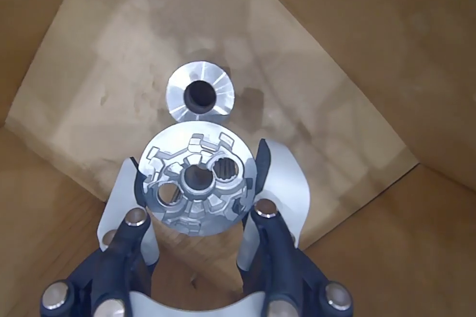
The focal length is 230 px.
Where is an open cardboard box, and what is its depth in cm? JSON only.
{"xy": [2, 15], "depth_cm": 12.8}
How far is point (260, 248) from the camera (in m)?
0.077
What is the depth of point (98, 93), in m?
0.184
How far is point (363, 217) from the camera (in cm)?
19.2
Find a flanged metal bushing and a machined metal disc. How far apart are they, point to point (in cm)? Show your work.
Flanged metal bushing: at (201, 95), depth ≈ 13.9 cm
Machined metal disc: at (194, 188), depth ≈ 10.9 cm
Difference in the image plane ≈ 5.0 cm
Depth difference = 13.9 − 10.9 = 3.0 cm
Distance = √(difference in the image plane² + depth difference²) = √(5.0² + 3.0²) = 5.8 cm
